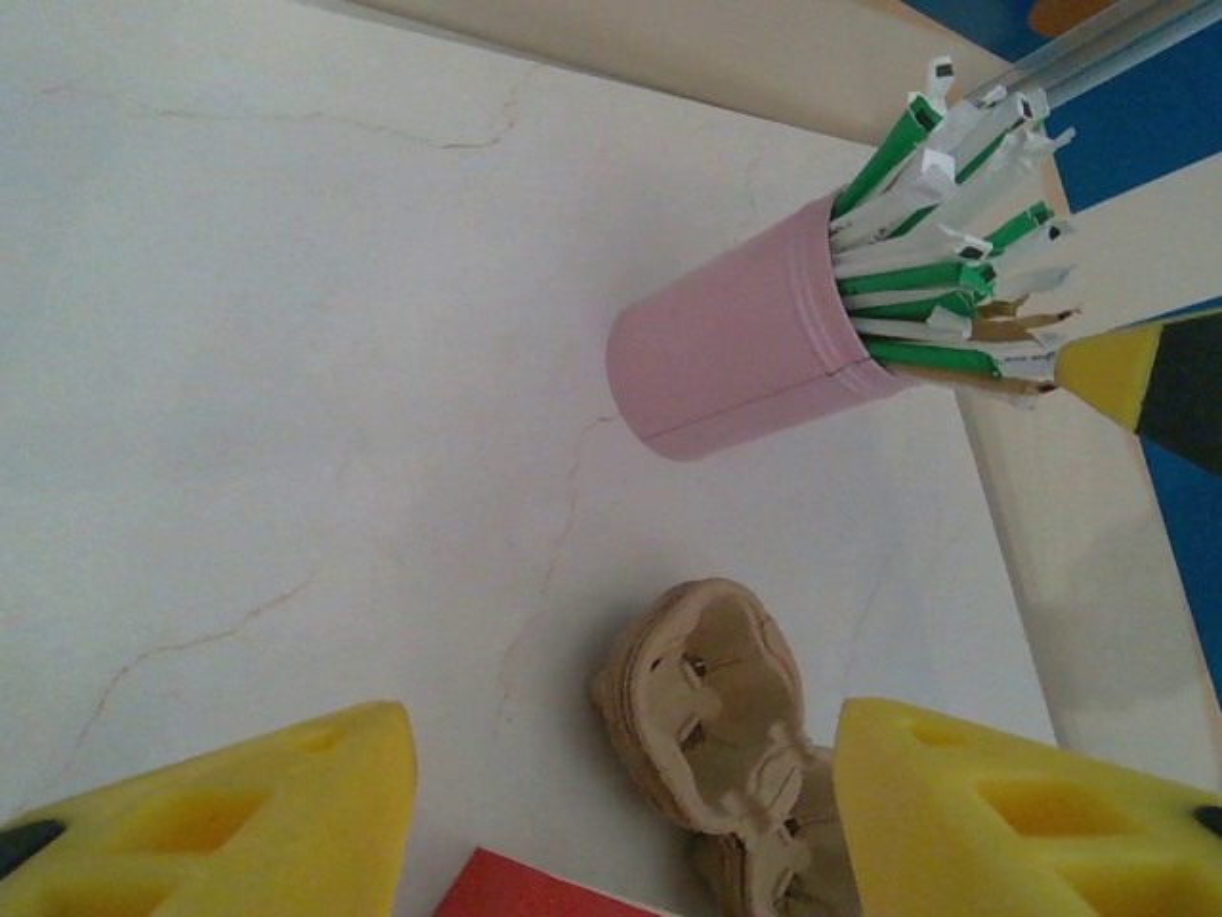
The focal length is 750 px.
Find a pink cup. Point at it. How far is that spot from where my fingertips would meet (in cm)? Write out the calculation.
Where the fingertips would meet: at (624, 737), depth ≈ 9.4 cm
Pink cup: at (745, 352), depth ≈ 36.9 cm
Ahead = object depth − fingertip depth = 36.9 − 9.4 = 27.5 cm
Right of the fingertips ≈ 6.4 cm
Down from the fingertips ≈ -8.6 cm
Straight-line distance = √(ahead² + right² + down²) = √(27.5² + 6.4² + (-8.6)²) = 29.5 cm
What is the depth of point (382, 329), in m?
0.36
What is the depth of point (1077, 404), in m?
0.69
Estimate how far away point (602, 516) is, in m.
0.42
